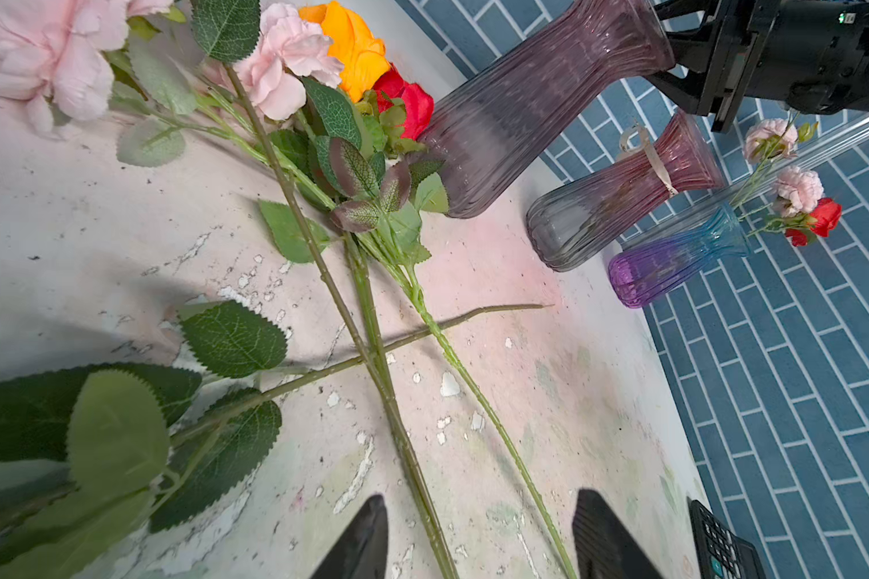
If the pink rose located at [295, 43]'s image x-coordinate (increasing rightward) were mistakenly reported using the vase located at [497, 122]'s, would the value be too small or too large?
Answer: Too large
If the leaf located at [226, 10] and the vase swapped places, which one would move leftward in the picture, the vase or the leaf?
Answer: The vase
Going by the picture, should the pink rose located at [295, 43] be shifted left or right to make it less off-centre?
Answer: Right
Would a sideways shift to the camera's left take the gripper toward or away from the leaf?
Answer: Toward
